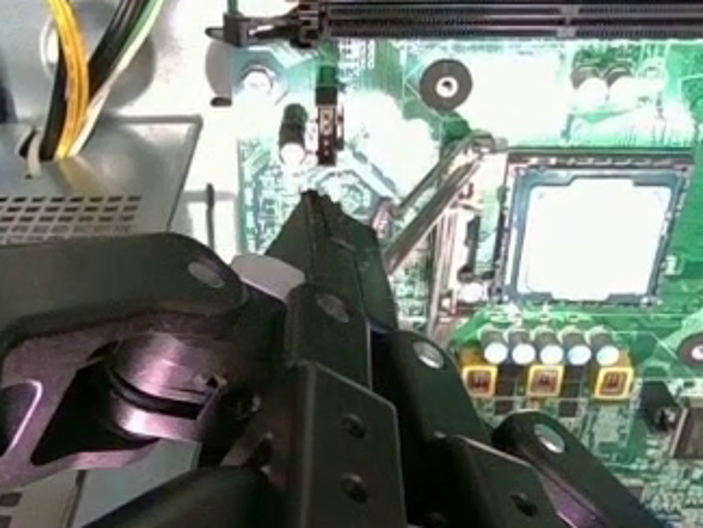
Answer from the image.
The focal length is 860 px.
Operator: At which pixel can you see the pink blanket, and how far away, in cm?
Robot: Not in this picture
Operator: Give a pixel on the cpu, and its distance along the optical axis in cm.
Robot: (x=595, y=234), 20.9 centimeters
